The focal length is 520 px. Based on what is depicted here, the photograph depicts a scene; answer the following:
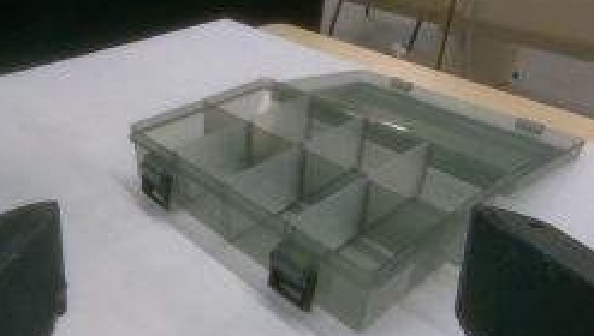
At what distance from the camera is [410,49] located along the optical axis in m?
2.522

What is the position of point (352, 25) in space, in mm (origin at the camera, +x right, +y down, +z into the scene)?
(273, -744, 2848)

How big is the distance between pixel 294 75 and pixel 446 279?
299 millimetres

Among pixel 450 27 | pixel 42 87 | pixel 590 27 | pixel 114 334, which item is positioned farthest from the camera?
pixel 450 27

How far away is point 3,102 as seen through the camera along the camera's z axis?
451 millimetres

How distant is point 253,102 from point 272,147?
0.080 meters

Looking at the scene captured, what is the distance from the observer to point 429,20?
1872 mm

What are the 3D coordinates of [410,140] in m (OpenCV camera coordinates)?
(0.070, -0.017, 0.351)

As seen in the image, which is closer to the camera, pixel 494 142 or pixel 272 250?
pixel 272 250

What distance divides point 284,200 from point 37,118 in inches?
9.67

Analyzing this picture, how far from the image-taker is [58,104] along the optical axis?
0.455 metres

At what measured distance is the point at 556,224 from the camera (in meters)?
0.354

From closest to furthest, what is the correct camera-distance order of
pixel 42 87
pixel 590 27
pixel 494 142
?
pixel 494 142 → pixel 42 87 → pixel 590 27

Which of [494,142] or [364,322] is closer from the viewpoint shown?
[364,322]

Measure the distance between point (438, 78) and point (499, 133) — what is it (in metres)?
0.178

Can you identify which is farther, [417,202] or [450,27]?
[450,27]

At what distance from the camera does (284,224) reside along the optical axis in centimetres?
25.5

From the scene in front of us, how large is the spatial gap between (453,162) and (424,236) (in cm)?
9.2

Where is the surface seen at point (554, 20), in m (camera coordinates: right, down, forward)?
(0.694, -0.404, 1.584)

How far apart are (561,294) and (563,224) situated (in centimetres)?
31.2

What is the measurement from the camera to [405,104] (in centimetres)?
48.0

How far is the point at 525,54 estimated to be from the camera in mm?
2483

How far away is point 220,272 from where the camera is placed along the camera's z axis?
0.938ft
